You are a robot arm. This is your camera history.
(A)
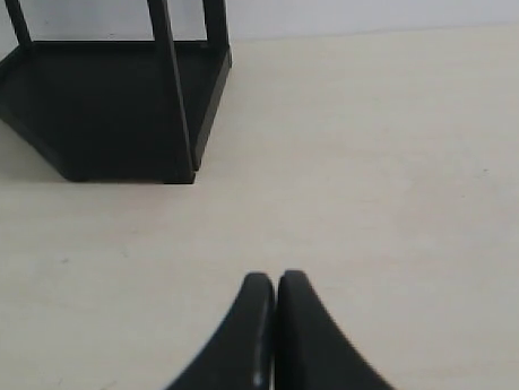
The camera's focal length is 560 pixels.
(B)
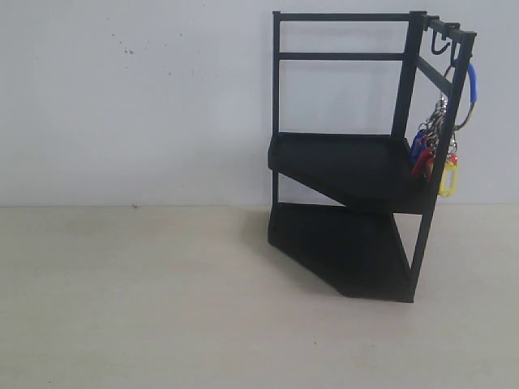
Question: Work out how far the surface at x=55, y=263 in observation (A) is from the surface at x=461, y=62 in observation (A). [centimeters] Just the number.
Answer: 44.5

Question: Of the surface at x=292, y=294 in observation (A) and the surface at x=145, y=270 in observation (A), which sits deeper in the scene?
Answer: surface at x=145, y=270 in observation (A)

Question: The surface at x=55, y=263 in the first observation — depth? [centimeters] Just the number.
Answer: 38.8

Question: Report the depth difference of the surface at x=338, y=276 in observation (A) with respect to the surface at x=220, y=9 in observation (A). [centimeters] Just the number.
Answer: -21.6

